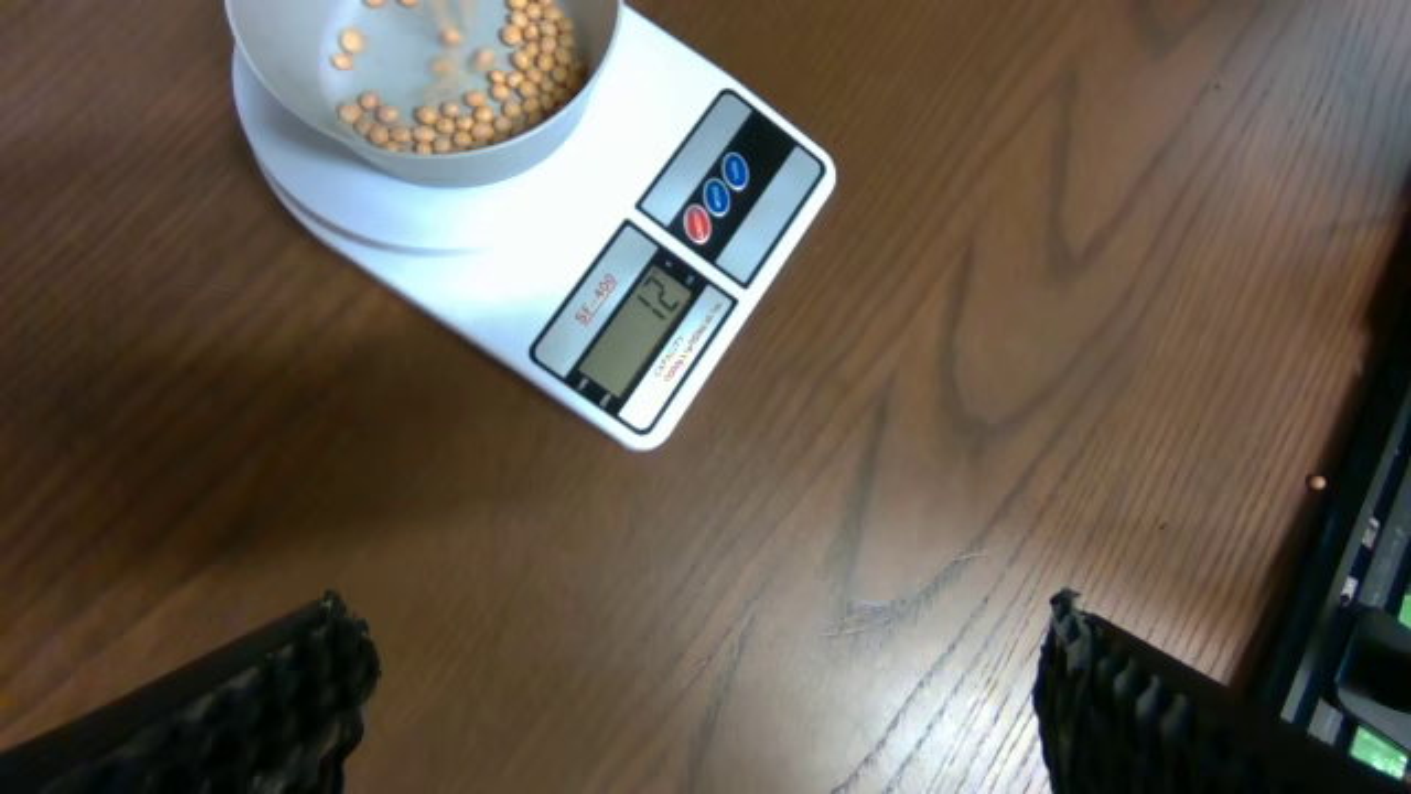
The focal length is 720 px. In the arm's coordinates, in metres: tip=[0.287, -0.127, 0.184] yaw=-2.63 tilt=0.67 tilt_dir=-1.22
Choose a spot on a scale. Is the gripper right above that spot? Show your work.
Scale: pixel (596, 265)
Where the gripper would land: (646, 583)
Offset right in the image ≈ -0.023 m
Offset up in the image ≈ 0.121 m
Image right, in the arm's axes = (cos(yaw), sin(yaw)) = (cos(-2.63), sin(-2.63)) = (-0.872, -0.490)
Image up, in the arm's axes = (-sin(yaw), cos(yaw)) = (0.490, -0.872)
Move = offset right * image right + offset up * image up = -0.023 * (-0.872, -0.490) + 0.121 * (0.490, -0.872) = (0.079, -0.094) m
Target = tip + move = (0.287, -0.127) + (0.079, -0.094) = (0.366, -0.221) m
Length of the move = sqrt(0.079^2 + (-0.094)^2) = 0.123 m
Lined up (within 0.02 m)? 0.123 >= 0.02, so no
